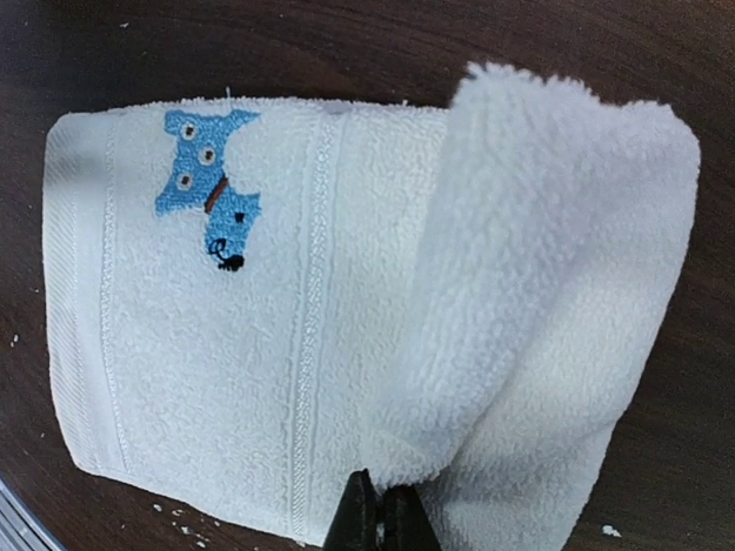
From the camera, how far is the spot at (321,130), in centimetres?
about 9.0 cm

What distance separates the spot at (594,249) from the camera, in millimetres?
about 74 mm

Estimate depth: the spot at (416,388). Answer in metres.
about 0.078 m

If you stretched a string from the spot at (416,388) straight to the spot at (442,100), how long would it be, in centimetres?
about 7.4 cm

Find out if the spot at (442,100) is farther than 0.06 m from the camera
yes

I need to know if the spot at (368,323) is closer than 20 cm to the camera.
yes

